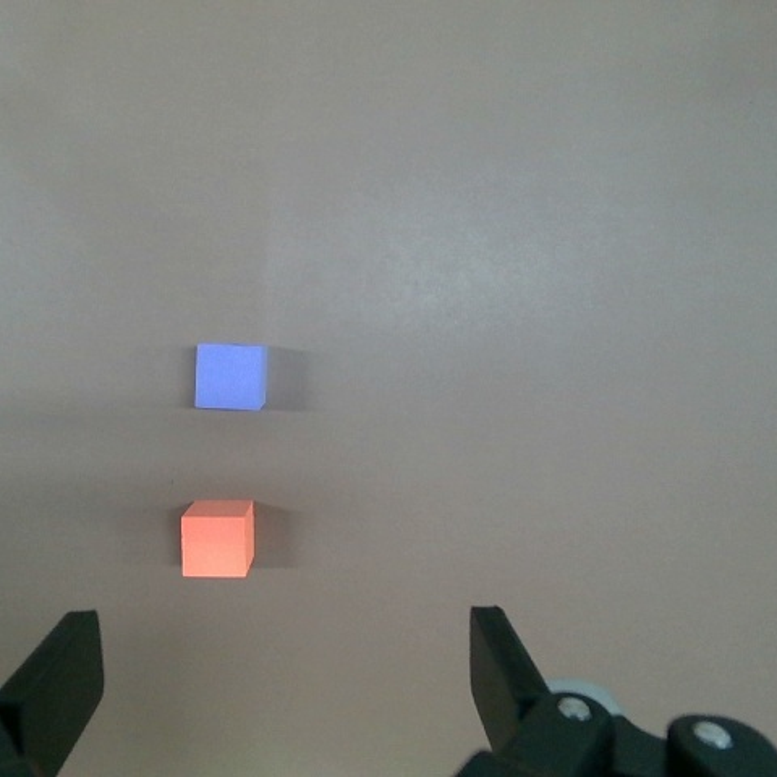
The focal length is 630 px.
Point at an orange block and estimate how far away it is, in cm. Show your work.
Location: (217, 526)
Endpoints: (217, 501), (217, 577)
Apparent size = 577 − 501 = 76 px
Actual size ≈ 7.5 cm
Distance from the camera = focal length × actual size / apparent size = 630 × 7.5 / 76 = 62.2 cm
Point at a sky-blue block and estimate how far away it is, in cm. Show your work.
Location: (229, 371)
Endpoints: (197, 375), (267, 378)
Apparent size = √((267 − 197)² + (378 − 375)²) = 70 px
Actual size ≈ 6.5 cm
Distance from the camera = focal length × actual size / apparent size = 630 × 6.5 / 70 = 58.5 cm
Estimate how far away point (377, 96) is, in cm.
61.2
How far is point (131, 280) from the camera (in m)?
0.64
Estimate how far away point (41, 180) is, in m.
0.63
